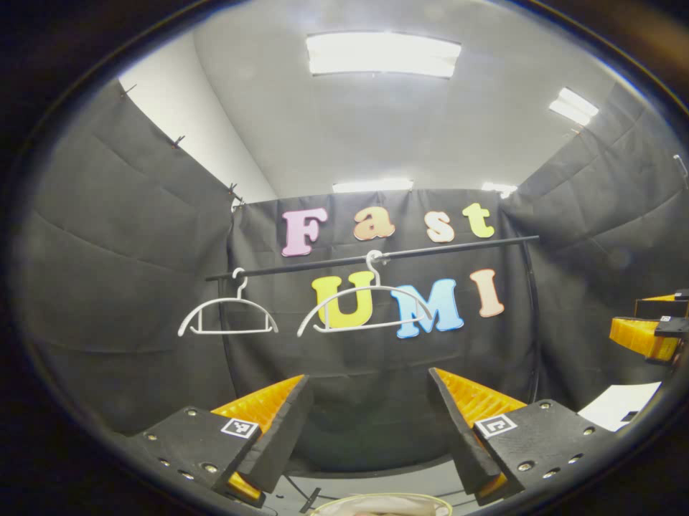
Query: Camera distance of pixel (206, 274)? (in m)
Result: 1.076
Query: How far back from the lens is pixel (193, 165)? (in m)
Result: 1.072
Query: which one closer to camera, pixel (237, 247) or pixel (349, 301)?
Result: pixel (349, 301)
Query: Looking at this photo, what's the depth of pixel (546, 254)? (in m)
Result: 1.009
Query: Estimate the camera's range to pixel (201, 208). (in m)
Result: 1.145
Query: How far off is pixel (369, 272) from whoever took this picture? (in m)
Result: 1.173
